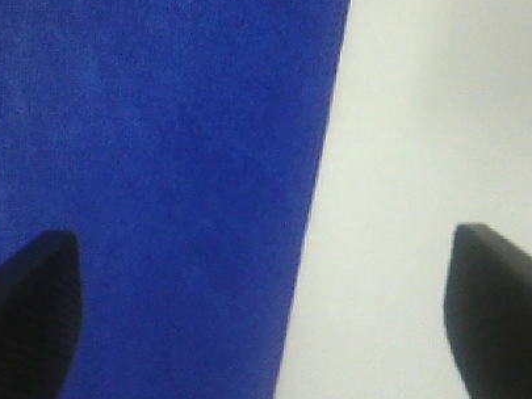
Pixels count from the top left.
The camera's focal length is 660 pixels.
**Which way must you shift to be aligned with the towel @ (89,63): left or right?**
left

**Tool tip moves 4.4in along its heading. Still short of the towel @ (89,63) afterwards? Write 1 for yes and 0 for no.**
1

